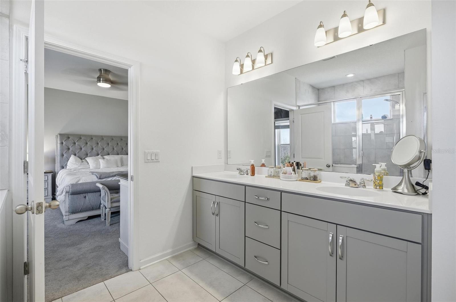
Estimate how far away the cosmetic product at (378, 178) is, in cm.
155.4
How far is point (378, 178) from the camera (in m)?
1.52
